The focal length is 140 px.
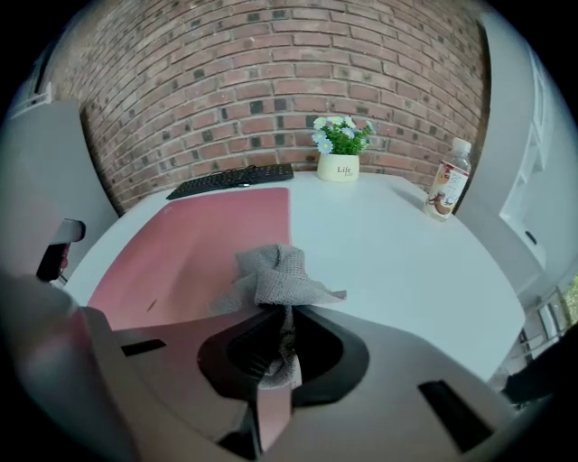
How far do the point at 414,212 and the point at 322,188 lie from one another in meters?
0.227

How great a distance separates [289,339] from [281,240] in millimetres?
127

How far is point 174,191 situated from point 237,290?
0.482 meters

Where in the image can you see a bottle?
(445, 189)

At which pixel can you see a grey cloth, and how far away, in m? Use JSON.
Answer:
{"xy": [275, 275], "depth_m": 0.108}

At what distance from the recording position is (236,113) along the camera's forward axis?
34.5 centimetres

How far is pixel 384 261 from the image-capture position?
15.6 centimetres

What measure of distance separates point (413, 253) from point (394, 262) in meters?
0.045

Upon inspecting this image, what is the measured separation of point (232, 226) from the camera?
23.0cm

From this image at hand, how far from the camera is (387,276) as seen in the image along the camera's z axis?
139 millimetres

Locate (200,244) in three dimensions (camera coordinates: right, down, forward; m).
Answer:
(-0.146, 0.017, 0.198)

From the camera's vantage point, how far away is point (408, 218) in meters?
0.221

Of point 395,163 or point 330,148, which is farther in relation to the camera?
point 395,163

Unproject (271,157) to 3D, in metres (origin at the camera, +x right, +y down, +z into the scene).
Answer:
(-0.066, -0.281, 0.453)

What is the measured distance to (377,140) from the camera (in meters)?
0.397

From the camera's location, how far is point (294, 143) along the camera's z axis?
1.388 ft

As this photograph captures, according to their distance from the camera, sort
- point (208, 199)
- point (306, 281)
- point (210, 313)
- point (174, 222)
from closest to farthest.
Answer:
point (306, 281)
point (210, 313)
point (174, 222)
point (208, 199)

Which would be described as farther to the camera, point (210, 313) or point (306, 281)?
point (210, 313)

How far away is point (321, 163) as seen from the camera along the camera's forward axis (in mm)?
367
